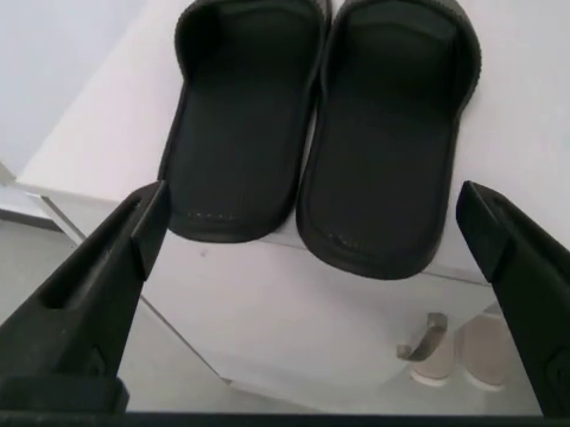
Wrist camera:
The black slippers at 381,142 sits 22.1 centimeters from the camera.
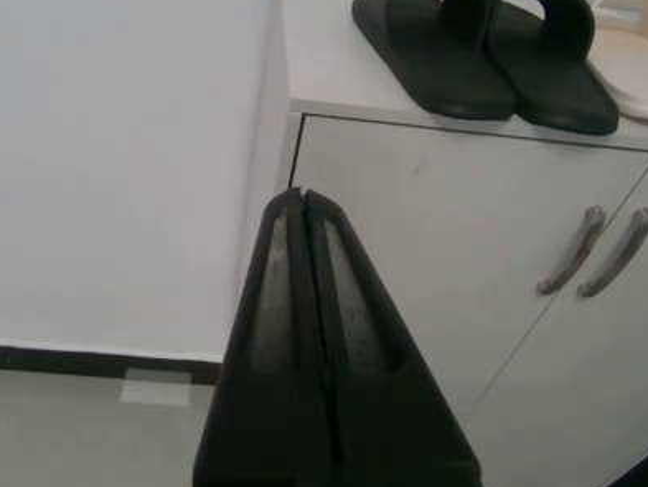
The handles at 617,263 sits 45.1 centimeters from the camera.
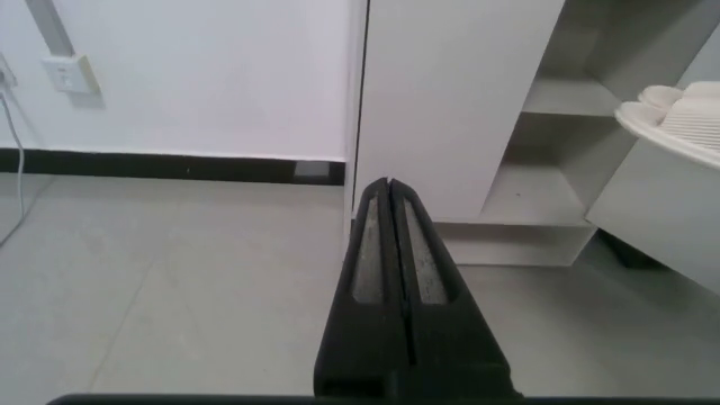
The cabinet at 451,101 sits 53.5 centimeters from the camera.
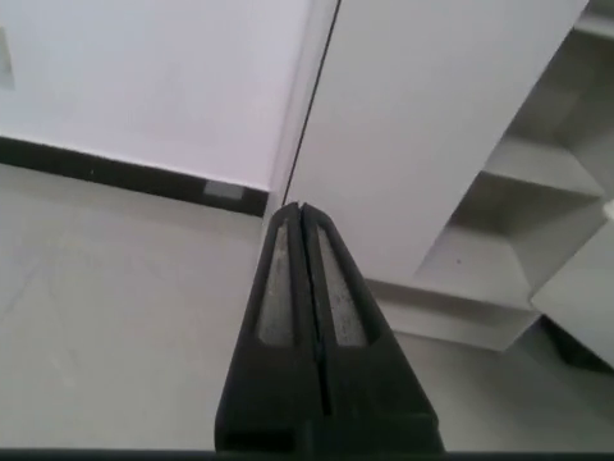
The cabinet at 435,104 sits 51.6 centimeters from the camera.
